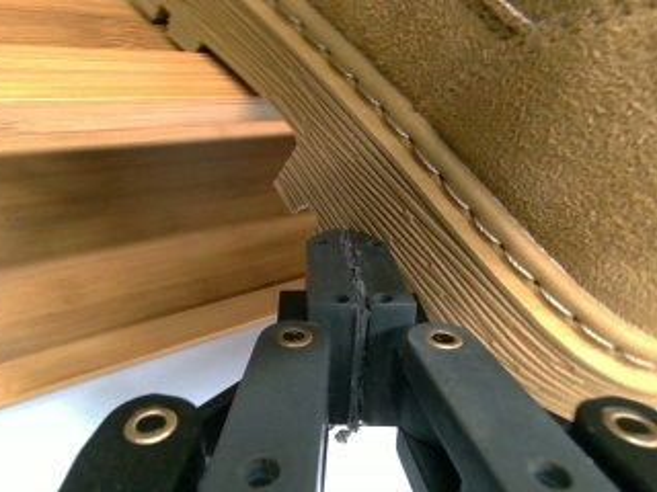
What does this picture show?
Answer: A black gripper is in front of a tan suede shoe with a ridged sole, next to a wooden structure above a white surface.
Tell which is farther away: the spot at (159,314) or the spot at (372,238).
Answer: the spot at (159,314)
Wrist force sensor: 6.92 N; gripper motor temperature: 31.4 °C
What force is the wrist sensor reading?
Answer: The wrist force sensor reads 6.92 N.
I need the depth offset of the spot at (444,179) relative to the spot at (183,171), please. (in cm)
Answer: -25.7 cm
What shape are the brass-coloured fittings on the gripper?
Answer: Round, like rings
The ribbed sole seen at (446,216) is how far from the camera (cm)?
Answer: 9.1 cm
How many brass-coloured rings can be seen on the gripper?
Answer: There are four brass-coloured rings.
